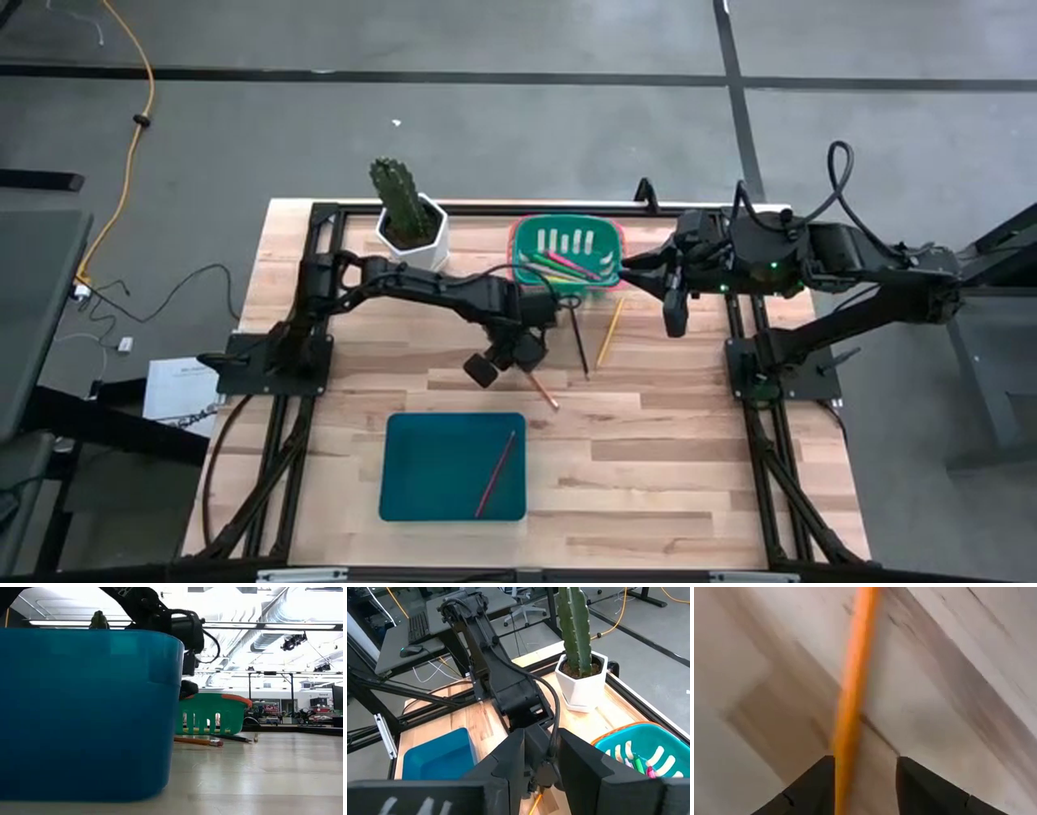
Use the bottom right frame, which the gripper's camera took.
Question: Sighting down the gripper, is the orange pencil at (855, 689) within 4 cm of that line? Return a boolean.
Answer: true

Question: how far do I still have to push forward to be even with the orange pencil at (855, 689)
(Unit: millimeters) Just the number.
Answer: 20

